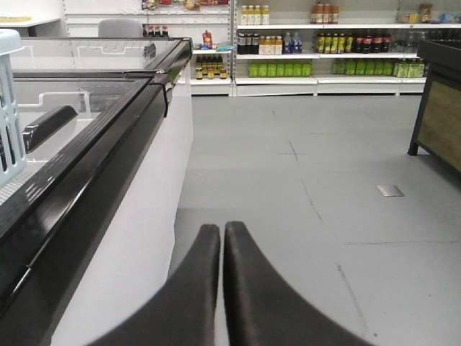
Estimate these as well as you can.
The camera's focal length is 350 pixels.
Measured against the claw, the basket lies left.
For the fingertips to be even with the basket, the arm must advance 10.5 in.
